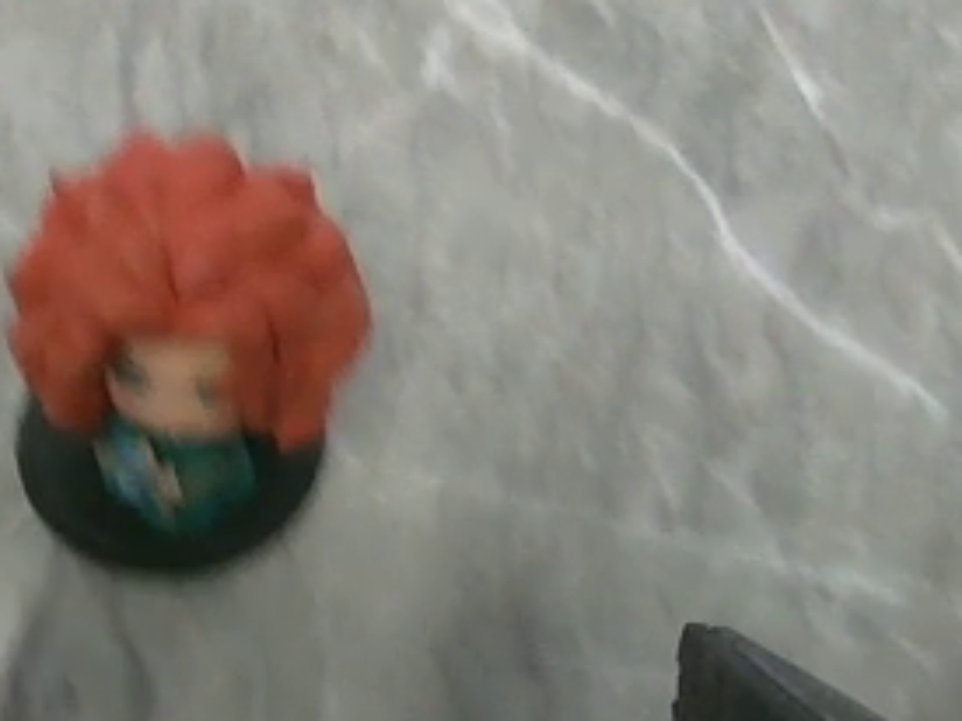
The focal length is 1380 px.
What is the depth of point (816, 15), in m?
0.250
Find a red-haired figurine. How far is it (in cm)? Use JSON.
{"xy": [190, 323], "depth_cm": 16.0}
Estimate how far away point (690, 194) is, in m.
0.234
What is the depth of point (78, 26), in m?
0.238
